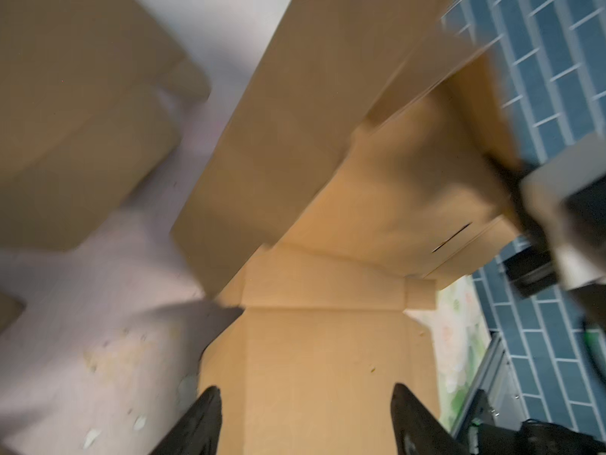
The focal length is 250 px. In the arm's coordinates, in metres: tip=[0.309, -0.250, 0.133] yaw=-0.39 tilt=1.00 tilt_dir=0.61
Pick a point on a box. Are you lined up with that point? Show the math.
Box: pixel (324, 355)
Going straight down, the gripper lands at: (190, 370)
Gap right in the picture ~ 0.129 m
Gap up in the picture ~ 0.004 m
Picture right, in the arm's axes = (cos(yaw), sin(yaw)) = (cos(-0.39), sin(-0.39)) = (0.925, -0.380)
Picture up, in the arm's axes = (-sin(yaw), cos(yaw)) = (0.380, 0.925)
Move = gap right * picture right + gap up * picture up = 0.129 * (0.925, -0.380) + 0.004 * (0.380, 0.925) = (0.121, -0.045) m
New position = tip + move = (0.309, -0.250) + (0.121, -0.045) = (0.430, -0.295) m
Distance to move = sqrt(0.121**2 + (-0.045)**2) = 0.129 m
Lined up (within 0.02 m)? 0.129 >= 0.02, so no
